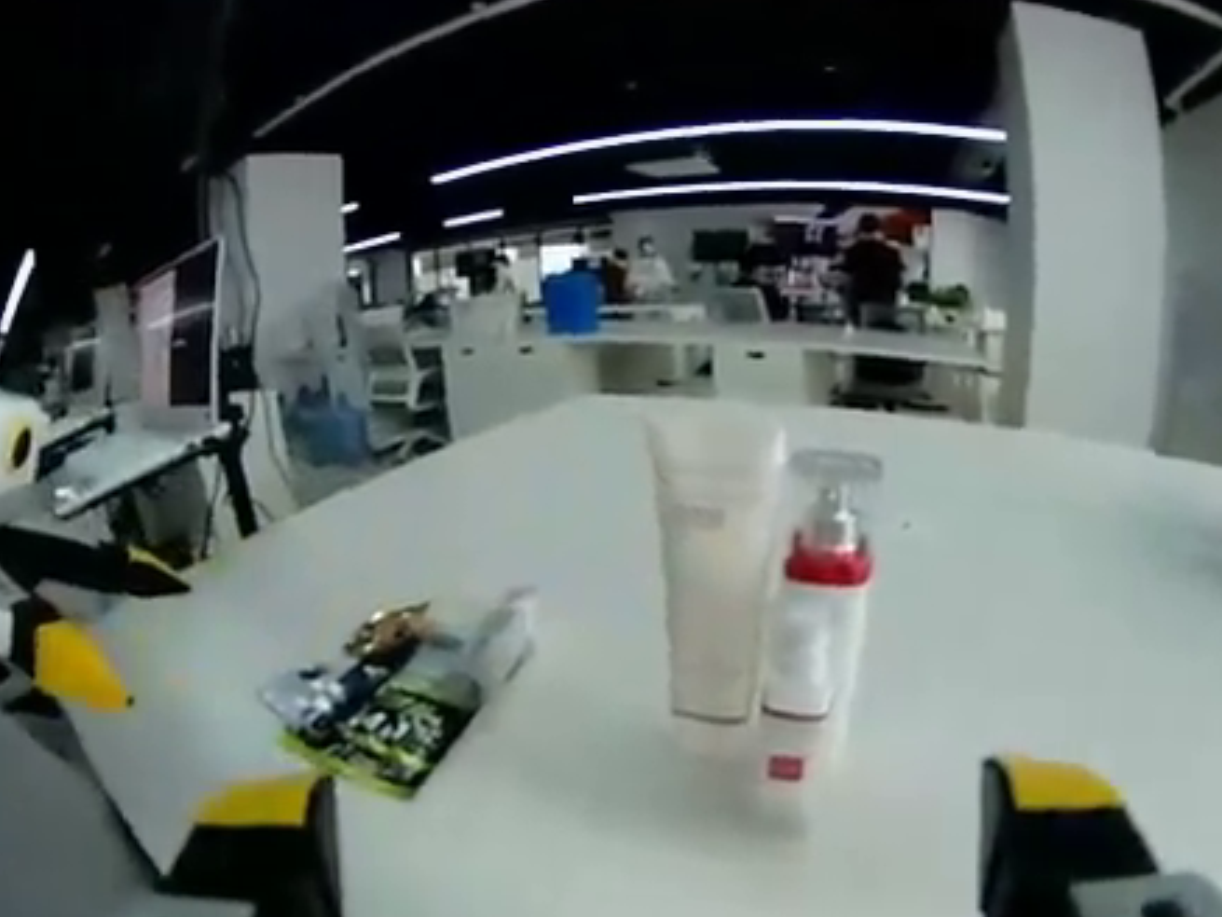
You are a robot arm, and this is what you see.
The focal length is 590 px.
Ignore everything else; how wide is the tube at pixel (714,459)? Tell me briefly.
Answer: The estimated width of the tube at pixel (714,459) is 4.9 cm.
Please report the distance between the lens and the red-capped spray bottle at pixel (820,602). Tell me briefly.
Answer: The red-capped spray bottle at pixel (820,602) lies at roughly 23.6 cm from the camera.
